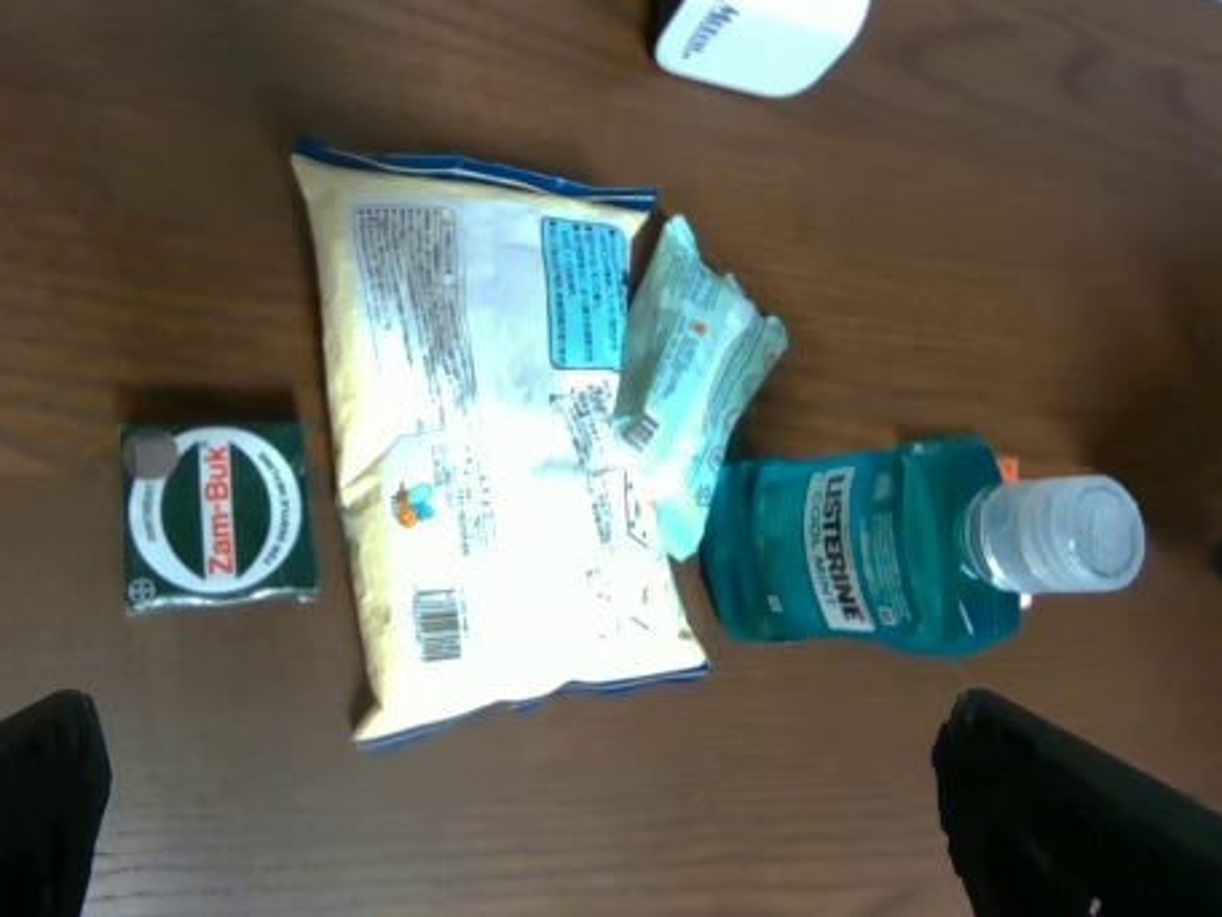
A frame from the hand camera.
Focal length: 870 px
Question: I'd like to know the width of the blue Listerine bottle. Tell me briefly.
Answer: 69 millimetres wide.

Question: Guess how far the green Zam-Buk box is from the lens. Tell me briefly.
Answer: Maybe 293 millimetres.

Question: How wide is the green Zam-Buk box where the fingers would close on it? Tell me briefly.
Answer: Just about 58 millimetres.

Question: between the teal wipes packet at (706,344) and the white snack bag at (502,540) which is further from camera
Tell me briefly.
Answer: Farther: the teal wipes packet

